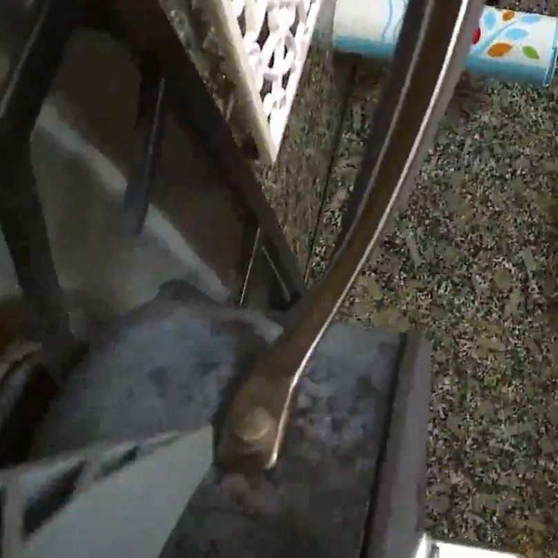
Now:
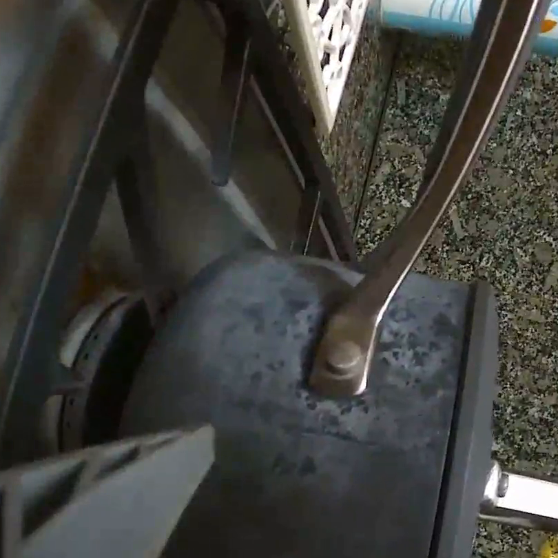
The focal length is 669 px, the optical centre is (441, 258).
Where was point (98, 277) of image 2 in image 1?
[5, 331]
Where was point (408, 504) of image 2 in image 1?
out of view
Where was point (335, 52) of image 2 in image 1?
[277, 80]
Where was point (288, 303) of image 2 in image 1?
[197, 364]
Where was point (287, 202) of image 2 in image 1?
[226, 238]
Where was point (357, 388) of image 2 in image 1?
[268, 461]
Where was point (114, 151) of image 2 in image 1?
out of view
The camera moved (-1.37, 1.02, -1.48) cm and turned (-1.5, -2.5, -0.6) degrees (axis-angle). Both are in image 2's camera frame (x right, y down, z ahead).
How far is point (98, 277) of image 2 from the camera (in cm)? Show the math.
Same point in image 1: (5, 331)
Lens distortion: too large to triangulate
Depth ≈ 19.7 cm
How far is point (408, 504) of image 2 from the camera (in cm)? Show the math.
Same point in image 1: out of view, so can't triangulate
Depth ≈ 17.2 cm
